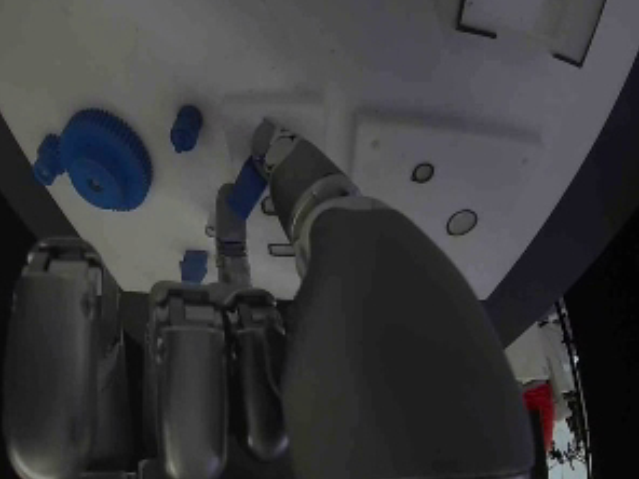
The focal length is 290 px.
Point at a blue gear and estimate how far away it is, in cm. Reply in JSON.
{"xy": [100, 156], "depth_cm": 14.0}
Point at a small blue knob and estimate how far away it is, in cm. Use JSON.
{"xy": [186, 124], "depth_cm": 13.4}
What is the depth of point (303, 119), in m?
0.137
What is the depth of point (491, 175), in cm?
14.5
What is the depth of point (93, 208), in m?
0.194
